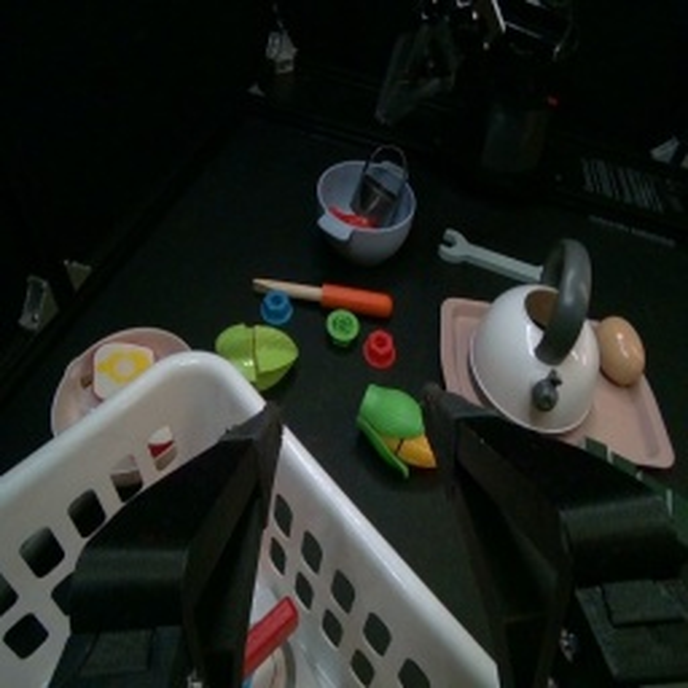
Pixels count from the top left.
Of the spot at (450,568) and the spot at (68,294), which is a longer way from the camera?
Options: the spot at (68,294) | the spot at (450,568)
the spot at (68,294)
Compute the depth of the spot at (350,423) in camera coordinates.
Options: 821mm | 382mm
382mm
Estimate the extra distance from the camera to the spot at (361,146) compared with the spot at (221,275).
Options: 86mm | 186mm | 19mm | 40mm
186mm
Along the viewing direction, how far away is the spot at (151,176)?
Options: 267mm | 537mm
537mm
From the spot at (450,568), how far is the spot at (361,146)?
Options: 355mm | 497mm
497mm
